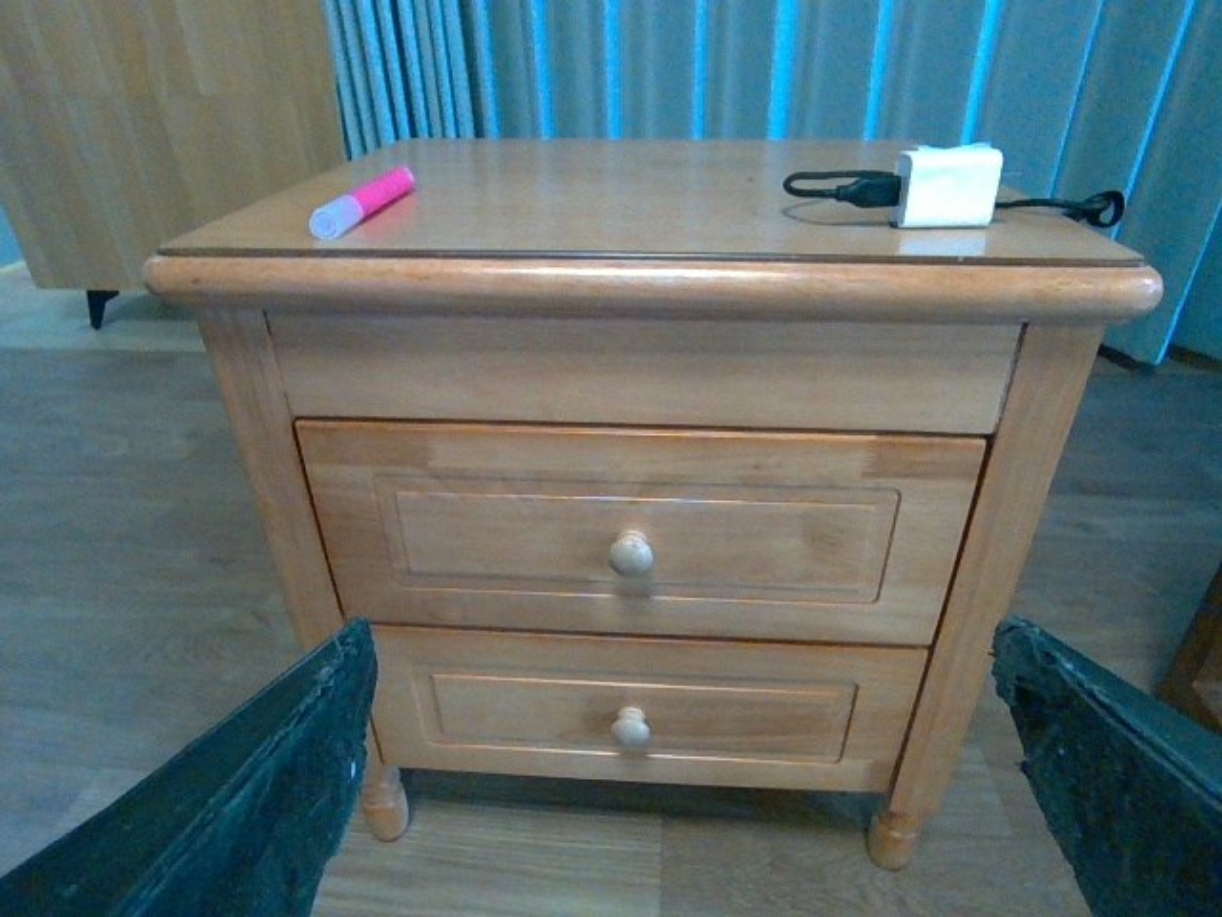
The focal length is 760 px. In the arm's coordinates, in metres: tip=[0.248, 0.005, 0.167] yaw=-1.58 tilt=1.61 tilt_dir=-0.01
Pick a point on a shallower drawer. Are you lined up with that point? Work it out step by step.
Shallower drawer: pixel (640, 713)
Spot straight below the gripper: below the picture
Error right in the picture ≈ -0.001 m
Error up in the picture ≈ 0.301 m
Picture right, in the arm's axes = (cos(yaw), sin(yaw)) = (cos(-1.58), sin(-1.58)) = (-0.009, -1.000)
Picture up, in the arm's axes = (-sin(yaw), cos(yaw)) = (1.000, -0.009)
Move = error right × picture right + error up × picture up = -0.001 × (-0.009, -1.000) + 0.301 × (1.000, -0.009) = (0.301, -0.002) m
Target = tip + move = (0.248, 0.005) + (0.301, -0.002) = (0.549, 0.003) m
Length of the move = √(0.301² + (-0.002)²) = 0.301 m
Lined up (within 0.02 m)? 0.301 ≥ 0.02, so no
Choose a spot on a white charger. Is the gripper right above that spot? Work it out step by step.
White charger: pixel (949, 186)
Spot straight below the gripper: below the picture
Error right in the picture ≈ 0.157 m
Error up in the picture ≈ 0.319 m
Picture right, in the arm's axes = (cos(yaw), sin(yaw)) = (cos(-1.58), sin(-1.58)) = (-0.009, -1.000)
Picture up, in the arm's axes = (-sin(yaw), cos(yaw)) = (1.000, -0.009)
Move = error right × picture right + error up × picture up = 0.157 × (-0.009, -1.000) + 0.319 × (1.000, -0.009) = (0.318, -0.160) m
Target = tip + move = (0.248, 0.005) + (0.318, -0.160) = (0.566, -0.155) m
Length of the move = √(0.318² + (-0.160)²) = 0.356 m
Lined up (within 0.02 m)? 0.356 ≥ 0.02, so no
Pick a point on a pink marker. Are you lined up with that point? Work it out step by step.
Pink marker: pixel (365, 201)
Spot straight below the gripper: below the picture
Error right in the picture ≈ -0.146 m
Error up in the picture ≈ 0.356 m
Picture right, in the arm's axes = (cos(yaw), sin(yaw)) = (cos(-1.58), sin(-1.58)) = (-0.009, -1.000)
Picture up, in the arm's axes = (-sin(yaw), cos(yaw)) = (1.000, -0.009)
Move = error right × picture right + error up × picture up = -0.146 × (-0.009, -1.000) + 0.356 × (1.000, -0.009) = (0.357, 0.143) m
Target = tip + move = (0.248, 0.005) + (0.357, 0.143) = (0.605, 0.148) m
Length of the move = √(0.357² + 0.143²) = 0.385 m
Lined up (within 0.02 m)? 0.385 ≥ 0.02, so no
